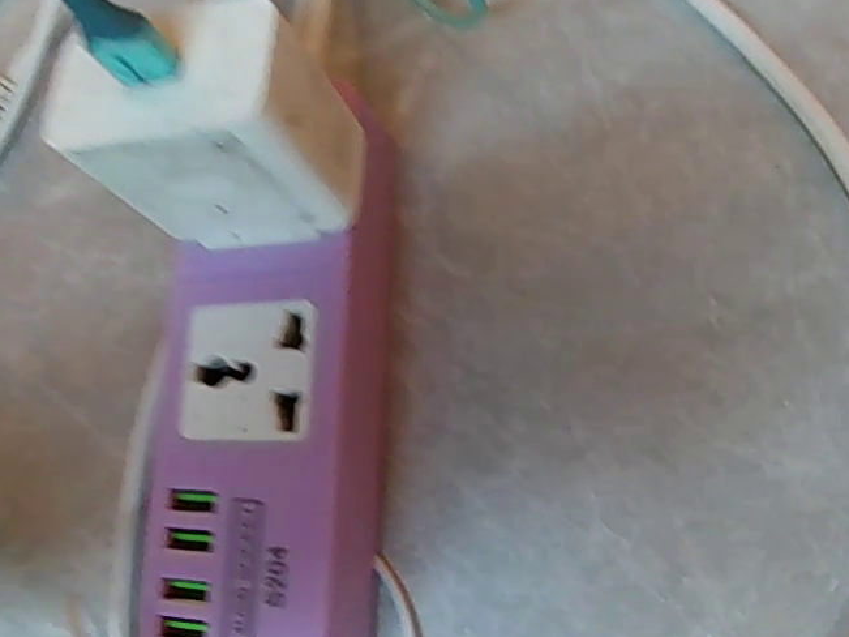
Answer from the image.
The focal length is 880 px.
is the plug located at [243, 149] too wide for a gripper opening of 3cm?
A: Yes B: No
A

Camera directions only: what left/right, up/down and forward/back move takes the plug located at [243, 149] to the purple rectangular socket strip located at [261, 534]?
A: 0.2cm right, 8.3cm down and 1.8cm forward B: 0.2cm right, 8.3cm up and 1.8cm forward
A

